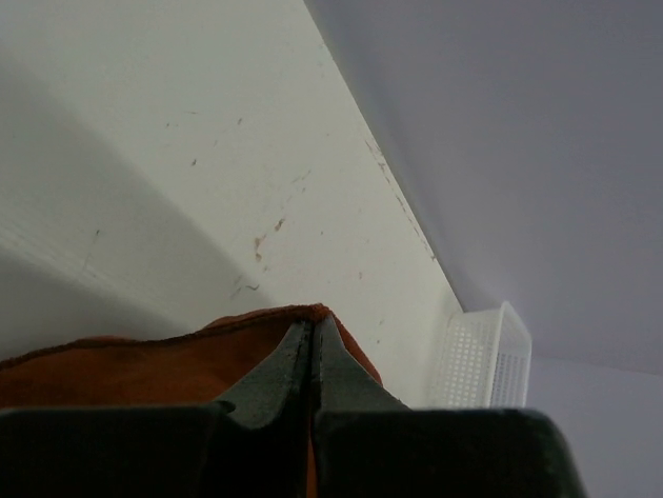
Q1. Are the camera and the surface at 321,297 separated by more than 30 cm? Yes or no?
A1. yes

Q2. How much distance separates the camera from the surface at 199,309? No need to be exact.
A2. 33 cm

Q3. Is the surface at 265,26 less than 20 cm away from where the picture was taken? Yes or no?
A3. no

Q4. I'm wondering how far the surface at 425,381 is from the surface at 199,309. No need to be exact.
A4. 51 cm

